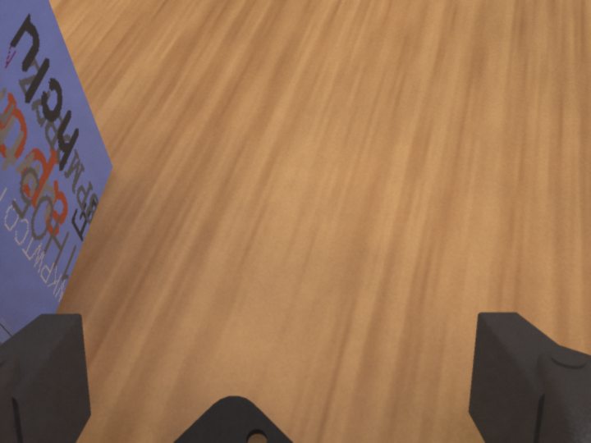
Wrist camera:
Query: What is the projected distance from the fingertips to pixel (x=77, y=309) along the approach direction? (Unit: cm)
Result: 2.5
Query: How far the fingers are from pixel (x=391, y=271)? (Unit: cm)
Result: 4.2
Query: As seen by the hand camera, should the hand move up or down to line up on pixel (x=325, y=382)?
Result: down
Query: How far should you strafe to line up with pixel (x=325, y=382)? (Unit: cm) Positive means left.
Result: -0.9
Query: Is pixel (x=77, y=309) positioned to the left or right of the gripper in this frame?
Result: left
